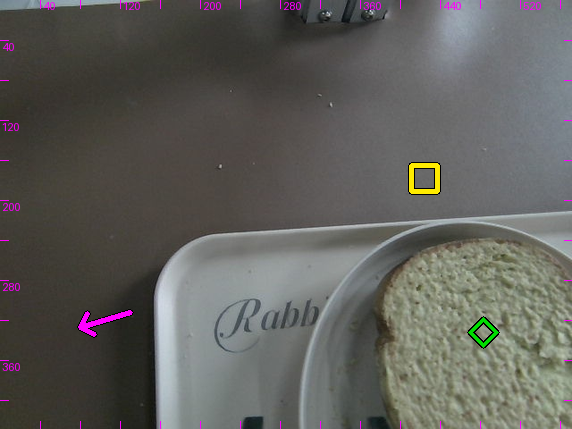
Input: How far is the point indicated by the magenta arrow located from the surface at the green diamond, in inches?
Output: Around 8.4 inches.
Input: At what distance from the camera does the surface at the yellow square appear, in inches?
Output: Around 11.3 inches.
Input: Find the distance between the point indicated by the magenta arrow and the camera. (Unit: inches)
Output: Around 8.9 inches.
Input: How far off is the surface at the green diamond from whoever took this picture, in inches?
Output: Around 8.3 inches.
